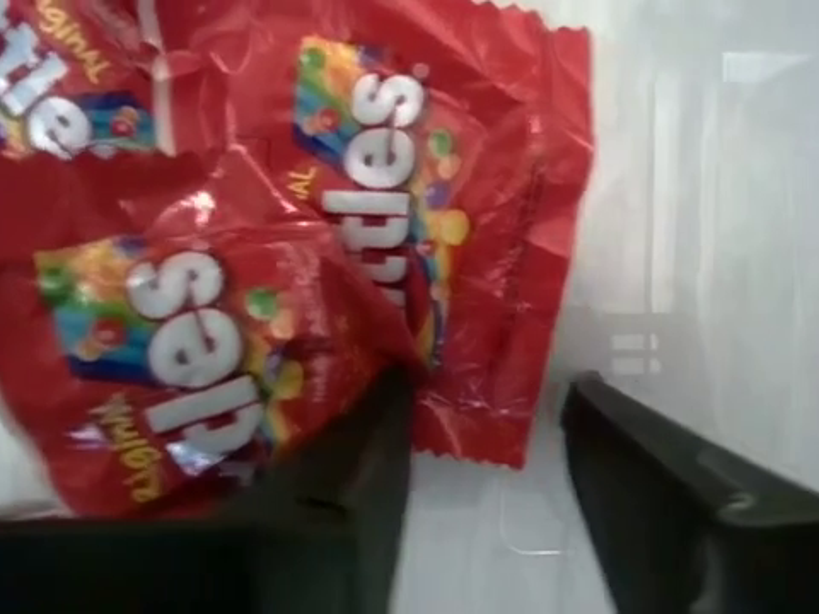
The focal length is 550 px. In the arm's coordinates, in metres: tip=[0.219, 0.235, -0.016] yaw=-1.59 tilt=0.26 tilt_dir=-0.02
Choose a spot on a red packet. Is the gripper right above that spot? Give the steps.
Red packet: pixel (323, 256)
Spot straight below the gripper: (491, 402)
Offset right in the picture ≈ -0.029 m
Offset up in the picture ≈ 0.029 m
Picture right, in the arm's axes = (cos(yaw), sin(yaw)) = (cos(-1.59), sin(-1.59)) = (-0.019, -1.000)
Picture up, in the arm's axes = (-sin(yaw), cos(yaw)) = (1.000, -0.019)
Move = offset right × picture right + offset up × picture up = -0.029 × (-0.019, -1.000) + 0.029 × (1.000, -0.019) = (0.030, 0.028) m
Goal = tip + move = (0.219, 0.235) + (0.030, 0.028) = (0.249, 0.263) m
Distance to move = √(0.030² + 0.028²) = 0.041 m
Lined up (within 0.02 m)? 0.041 ≥ 0.02, so no
